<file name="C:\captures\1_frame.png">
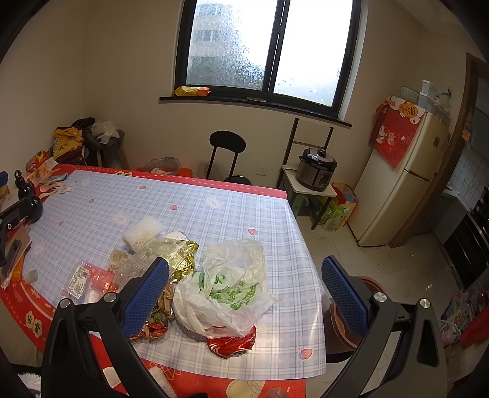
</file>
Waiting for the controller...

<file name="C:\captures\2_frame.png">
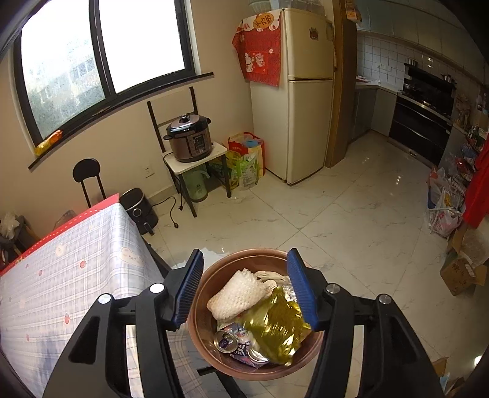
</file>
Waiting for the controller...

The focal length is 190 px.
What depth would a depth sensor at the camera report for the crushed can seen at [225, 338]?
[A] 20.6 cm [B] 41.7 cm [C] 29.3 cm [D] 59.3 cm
C

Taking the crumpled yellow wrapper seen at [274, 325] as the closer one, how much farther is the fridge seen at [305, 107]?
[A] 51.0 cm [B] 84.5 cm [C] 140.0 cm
B

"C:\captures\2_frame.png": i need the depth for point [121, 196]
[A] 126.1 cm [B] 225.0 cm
A

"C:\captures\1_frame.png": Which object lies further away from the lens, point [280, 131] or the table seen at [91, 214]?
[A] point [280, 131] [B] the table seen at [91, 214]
A

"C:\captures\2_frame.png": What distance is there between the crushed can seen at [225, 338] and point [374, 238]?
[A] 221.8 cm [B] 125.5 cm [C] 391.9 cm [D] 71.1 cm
B

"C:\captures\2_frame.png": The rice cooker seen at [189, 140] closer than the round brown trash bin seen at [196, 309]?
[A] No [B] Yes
A

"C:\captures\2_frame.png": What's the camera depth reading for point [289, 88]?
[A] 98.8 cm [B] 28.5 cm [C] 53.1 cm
A

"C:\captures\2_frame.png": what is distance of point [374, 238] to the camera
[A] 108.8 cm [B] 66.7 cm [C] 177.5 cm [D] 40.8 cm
A

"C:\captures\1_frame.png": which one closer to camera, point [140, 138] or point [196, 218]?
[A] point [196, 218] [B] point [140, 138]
A

